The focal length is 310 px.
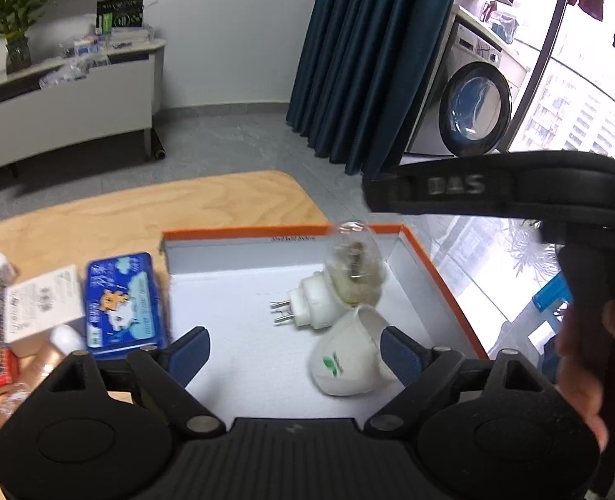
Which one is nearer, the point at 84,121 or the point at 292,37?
the point at 84,121

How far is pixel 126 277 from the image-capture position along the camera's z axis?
0.207 metres

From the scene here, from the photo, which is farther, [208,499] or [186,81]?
[186,81]

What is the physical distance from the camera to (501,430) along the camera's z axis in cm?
4.8

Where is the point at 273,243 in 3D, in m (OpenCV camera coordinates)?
(-0.029, -0.006, 0.267)

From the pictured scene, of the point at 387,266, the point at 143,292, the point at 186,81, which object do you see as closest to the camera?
the point at 143,292

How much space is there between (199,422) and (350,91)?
1.253m

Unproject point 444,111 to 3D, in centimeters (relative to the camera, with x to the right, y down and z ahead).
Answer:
(69.5, -69.8, 135.1)

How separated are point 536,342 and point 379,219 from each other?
0.779 m

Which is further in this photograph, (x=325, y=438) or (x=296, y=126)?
(x=296, y=126)

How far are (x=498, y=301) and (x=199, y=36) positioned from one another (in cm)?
166.5

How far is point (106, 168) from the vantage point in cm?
96.8

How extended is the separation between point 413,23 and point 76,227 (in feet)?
3.616

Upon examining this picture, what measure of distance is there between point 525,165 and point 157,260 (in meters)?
0.280

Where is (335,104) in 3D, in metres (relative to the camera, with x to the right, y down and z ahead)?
(0.117, -0.595, 1.173)

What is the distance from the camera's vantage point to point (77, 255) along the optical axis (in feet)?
0.803

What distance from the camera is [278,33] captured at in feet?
4.118

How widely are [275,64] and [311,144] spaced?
0.499 metres

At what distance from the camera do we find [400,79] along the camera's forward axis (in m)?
0.917

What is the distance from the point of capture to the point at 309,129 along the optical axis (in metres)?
1.426

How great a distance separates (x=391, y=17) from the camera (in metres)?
0.842

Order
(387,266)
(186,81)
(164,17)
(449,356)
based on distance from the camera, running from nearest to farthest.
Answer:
(449,356) → (387,266) → (164,17) → (186,81)

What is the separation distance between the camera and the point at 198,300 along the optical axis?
0.244 metres
